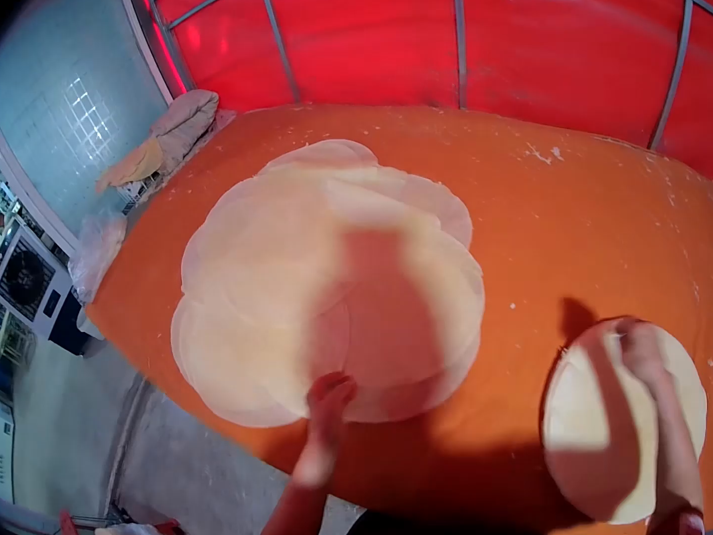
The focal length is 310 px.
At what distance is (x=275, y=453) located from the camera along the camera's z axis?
0.466m

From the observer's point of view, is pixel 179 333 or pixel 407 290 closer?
pixel 407 290

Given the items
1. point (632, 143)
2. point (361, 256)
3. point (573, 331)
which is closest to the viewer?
point (573, 331)

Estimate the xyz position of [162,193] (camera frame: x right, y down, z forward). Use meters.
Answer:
(-0.923, -0.352, 1.203)

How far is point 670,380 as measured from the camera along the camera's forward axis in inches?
7.90

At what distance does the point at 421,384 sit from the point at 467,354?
98 millimetres

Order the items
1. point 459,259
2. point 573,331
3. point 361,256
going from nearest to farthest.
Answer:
point 573,331
point 459,259
point 361,256

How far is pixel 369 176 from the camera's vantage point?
0.814 m

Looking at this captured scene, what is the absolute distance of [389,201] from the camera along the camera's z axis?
74.7cm

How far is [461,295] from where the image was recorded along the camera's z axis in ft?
1.849

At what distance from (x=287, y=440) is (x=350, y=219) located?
1.655 ft

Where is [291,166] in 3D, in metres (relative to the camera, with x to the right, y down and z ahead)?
(-0.217, -0.327, 0.942)

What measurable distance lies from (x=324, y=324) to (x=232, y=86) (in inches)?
60.18

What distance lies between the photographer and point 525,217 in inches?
25.23

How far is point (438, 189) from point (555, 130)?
1.803 feet

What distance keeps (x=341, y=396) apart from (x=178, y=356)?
0.474 meters

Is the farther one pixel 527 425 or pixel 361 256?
pixel 361 256

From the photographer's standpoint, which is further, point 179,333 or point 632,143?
point 632,143

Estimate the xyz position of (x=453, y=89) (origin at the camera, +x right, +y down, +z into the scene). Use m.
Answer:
(0.341, -0.687, 0.981)

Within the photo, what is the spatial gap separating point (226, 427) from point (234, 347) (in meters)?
0.169

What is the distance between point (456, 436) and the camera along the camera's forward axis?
0.414 meters

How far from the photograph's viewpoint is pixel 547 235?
59.6cm

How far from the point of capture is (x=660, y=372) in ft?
0.697
